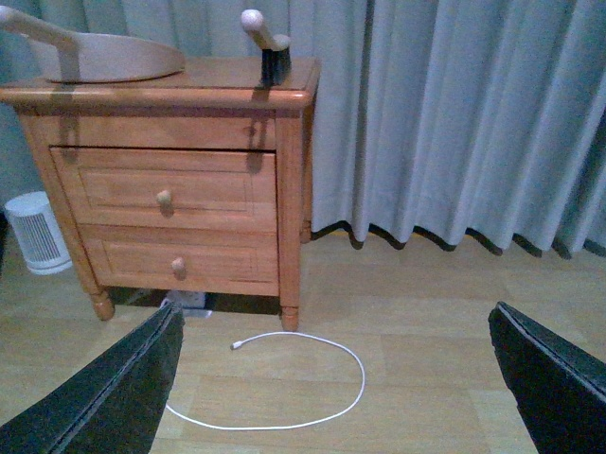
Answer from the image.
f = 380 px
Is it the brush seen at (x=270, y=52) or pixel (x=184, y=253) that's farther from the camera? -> Pixel (x=184, y=253).
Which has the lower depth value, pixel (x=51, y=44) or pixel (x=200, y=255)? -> Pixel (x=51, y=44).
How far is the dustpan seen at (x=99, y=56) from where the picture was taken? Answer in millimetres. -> About 570 mm.
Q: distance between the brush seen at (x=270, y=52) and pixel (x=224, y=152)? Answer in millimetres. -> About 169 mm.
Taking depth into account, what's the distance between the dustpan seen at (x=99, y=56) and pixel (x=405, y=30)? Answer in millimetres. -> About 611 mm.
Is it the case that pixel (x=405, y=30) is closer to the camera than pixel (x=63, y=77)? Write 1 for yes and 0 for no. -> 0
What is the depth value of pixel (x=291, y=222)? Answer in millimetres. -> About 665 mm.
